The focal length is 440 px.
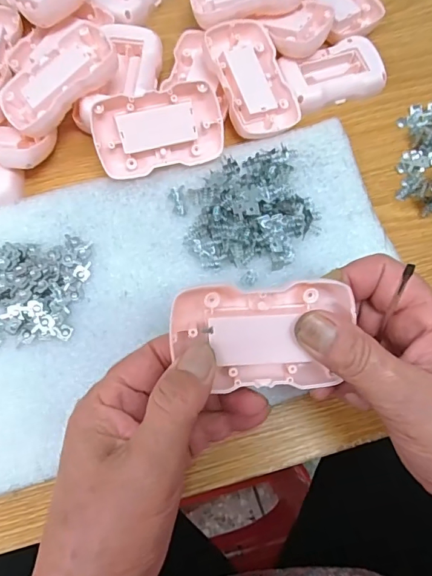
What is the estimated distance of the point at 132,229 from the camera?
1.014ft

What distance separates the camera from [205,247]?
300 mm

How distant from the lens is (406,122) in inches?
13.94

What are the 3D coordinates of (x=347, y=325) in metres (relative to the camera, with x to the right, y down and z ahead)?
(0.061, 0.017, 0.203)

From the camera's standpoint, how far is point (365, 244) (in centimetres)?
31.0

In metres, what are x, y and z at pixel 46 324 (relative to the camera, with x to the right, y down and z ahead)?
(-0.110, 0.024, 0.283)

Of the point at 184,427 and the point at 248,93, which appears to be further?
the point at 248,93

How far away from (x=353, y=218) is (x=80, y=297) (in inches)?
7.81

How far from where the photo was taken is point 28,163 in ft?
0.99

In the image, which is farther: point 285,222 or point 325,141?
point 325,141

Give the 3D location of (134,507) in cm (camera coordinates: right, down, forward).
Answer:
(-3.3, 8.8, 17.6)

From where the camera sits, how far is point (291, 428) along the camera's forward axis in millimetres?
276

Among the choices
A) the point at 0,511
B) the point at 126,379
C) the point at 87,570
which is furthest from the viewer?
the point at 0,511

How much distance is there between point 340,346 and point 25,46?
13.46 inches

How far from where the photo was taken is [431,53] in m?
0.38

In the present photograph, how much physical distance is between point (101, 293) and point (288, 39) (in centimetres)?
24.2

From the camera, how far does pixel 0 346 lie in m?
0.28

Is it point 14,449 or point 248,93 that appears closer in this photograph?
point 14,449

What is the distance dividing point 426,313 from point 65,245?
8.99 inches

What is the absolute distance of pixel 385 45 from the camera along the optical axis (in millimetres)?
379

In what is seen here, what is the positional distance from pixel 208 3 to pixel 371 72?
0.465ft

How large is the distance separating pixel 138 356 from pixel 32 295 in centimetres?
10.5

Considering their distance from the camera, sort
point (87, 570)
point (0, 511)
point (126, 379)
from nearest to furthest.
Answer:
point (87, 570), point (126, 379), point (0, 511)
